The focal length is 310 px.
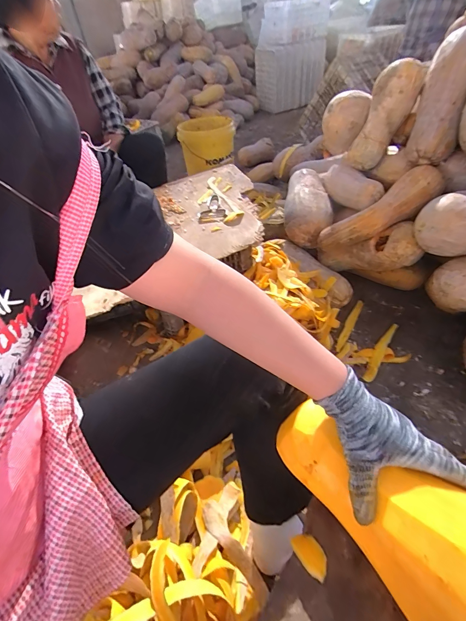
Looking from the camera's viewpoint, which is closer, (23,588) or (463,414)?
(23,588)

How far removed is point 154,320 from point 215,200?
453 mm

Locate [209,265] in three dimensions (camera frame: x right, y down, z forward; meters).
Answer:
(-0.024, -0.048, 0.321)

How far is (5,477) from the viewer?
11.53 inches

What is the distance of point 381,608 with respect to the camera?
1.095 feet

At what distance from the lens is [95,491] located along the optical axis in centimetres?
34.9

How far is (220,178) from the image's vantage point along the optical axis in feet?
3.713

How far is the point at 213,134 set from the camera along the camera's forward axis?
4.928 ft

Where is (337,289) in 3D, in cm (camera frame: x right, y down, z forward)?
(33.1, -6.9, 98.0)

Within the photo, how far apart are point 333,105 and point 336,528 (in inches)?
46.86

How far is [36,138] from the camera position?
0.575 ft

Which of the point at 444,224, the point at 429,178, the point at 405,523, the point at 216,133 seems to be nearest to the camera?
the point at 405,523

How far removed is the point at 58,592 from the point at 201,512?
37.1cm

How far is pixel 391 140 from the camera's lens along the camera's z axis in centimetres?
102.3

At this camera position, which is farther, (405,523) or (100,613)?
(100,613)

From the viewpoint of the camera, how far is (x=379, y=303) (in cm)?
104.4

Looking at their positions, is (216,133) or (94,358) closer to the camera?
(94,358)

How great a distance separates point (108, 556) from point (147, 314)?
78.9 cm

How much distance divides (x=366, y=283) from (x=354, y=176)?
35.8cm

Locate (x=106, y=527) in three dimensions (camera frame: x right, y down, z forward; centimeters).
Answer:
(-14.4, 24.7, 35.1)

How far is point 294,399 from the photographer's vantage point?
1.432 feet

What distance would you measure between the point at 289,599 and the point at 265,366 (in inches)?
10.25

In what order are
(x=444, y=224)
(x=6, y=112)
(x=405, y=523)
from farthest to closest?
(x=444, y=224) > (x=405, y=523) > (x=6, y=112)
